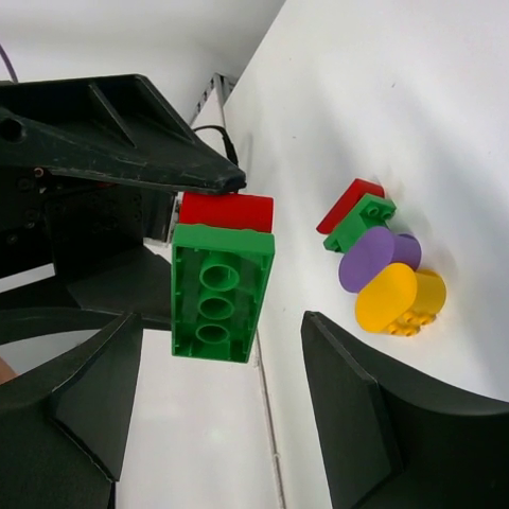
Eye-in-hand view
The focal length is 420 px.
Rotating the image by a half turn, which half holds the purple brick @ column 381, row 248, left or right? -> left
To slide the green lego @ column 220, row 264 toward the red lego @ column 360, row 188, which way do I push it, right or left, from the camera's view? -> right
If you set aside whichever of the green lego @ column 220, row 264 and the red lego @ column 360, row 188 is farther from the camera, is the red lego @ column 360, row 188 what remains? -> no
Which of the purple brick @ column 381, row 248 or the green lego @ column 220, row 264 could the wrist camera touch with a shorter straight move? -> the green lego
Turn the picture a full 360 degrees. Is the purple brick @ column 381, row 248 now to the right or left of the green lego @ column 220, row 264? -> right
